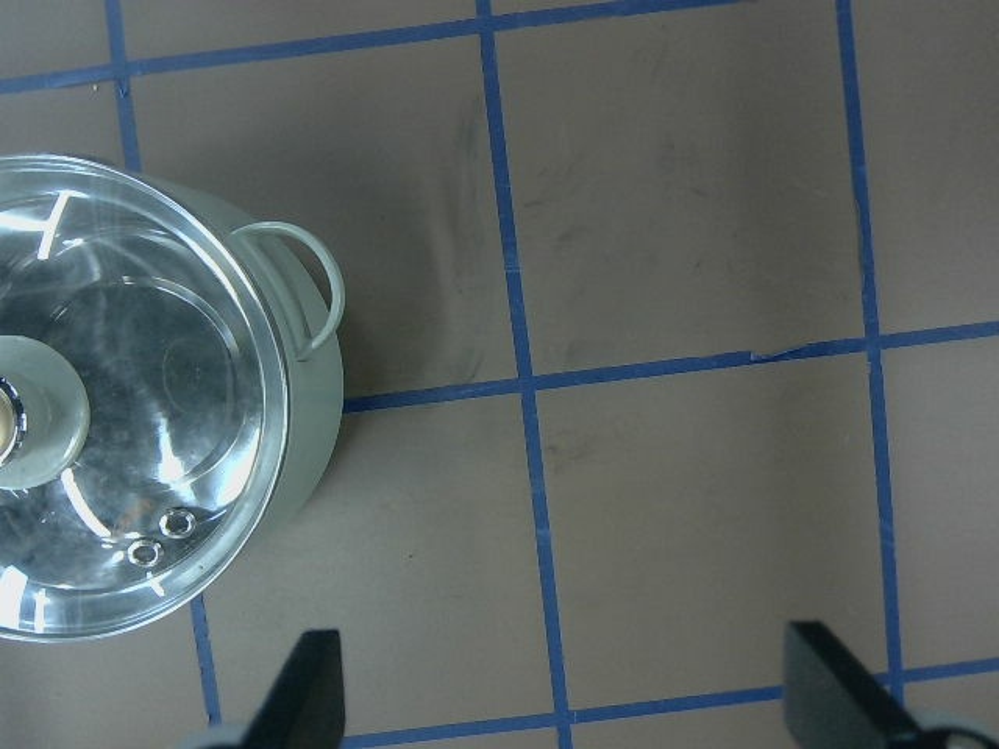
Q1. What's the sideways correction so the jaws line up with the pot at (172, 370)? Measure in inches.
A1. left 8

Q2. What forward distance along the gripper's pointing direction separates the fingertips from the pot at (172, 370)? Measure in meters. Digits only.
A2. 0.25

